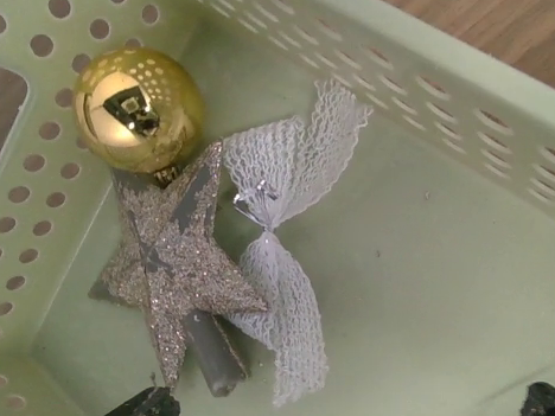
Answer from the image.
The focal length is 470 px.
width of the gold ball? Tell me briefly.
Around 4.6 cm, I'd say.

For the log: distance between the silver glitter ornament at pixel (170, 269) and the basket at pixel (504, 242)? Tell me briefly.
I get 12.6 cm.

